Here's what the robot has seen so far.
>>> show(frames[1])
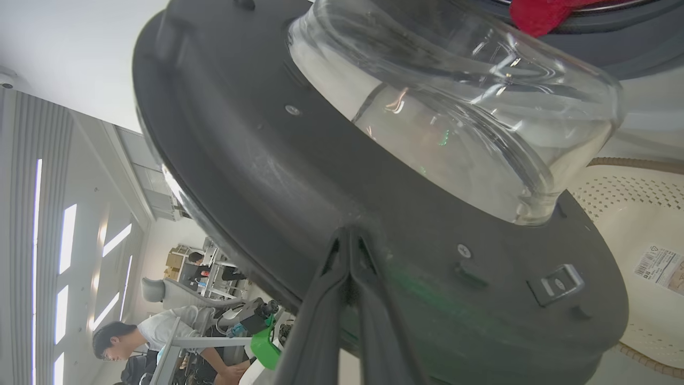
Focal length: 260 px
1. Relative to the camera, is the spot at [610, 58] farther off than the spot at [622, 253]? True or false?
false
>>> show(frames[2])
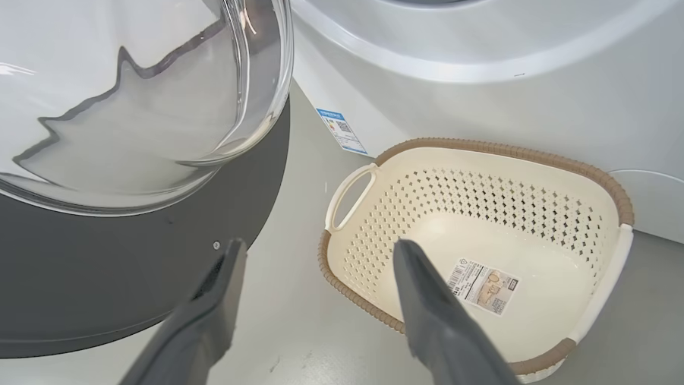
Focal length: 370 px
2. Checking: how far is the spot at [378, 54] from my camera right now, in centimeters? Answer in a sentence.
The spot at [378, 54] lies at roughly 46.8 cm from the camera.
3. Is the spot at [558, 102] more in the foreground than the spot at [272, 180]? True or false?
true
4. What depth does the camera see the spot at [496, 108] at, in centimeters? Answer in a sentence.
From the viewpoint of this photo, the spot at [496, 108] is 41.5 cm away.
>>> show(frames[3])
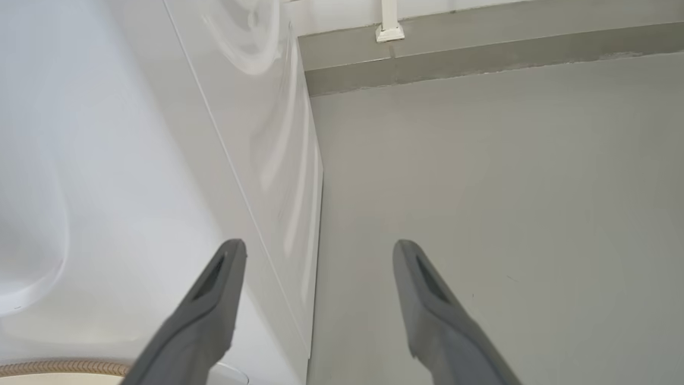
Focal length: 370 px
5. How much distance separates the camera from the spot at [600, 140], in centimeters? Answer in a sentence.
The z-distance from the camera to the spot at [600, 140] is 70.4 cm.
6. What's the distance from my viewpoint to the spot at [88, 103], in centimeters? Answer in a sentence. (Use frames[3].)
The spot at [88, 103] lies at roughly 16.3 cm from the camera.
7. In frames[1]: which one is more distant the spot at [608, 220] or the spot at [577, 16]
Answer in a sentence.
Of the spot at [608, 220] and the spot at [577, 16], the one with the larger depth is the spot at [608, 220].
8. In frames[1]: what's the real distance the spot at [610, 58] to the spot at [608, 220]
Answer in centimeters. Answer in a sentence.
Measured in 3D, the distance from the spot at [610, 58] to the spot at [608, 220] is 34.2 cm.
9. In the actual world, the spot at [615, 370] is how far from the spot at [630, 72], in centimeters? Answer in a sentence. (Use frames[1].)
The distance separating the spot at [615, 370] and the spot at [630, 72] is roughly 47.1 cm.
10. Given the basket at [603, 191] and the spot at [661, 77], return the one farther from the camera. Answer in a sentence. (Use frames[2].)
For the basket at [603, 191] versus the spot at [661, 77], the deeper object is the basket at [603, 191].
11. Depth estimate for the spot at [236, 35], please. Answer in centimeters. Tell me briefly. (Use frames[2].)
The spot at [236, 35] is at a depth of 26.8 cm.
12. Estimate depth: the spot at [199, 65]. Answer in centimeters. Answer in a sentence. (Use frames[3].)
Along the camera's viewing axis, the spot at [199, 65] is 21.0 cm out.
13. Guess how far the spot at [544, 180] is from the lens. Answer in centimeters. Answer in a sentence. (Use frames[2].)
The camera's distance to the spot at [544, 180] comes out to 43.3 cm.
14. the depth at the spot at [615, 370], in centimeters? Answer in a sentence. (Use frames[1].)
Looking through the camera, the spot at [615, 370] is about 40.3 cm away.
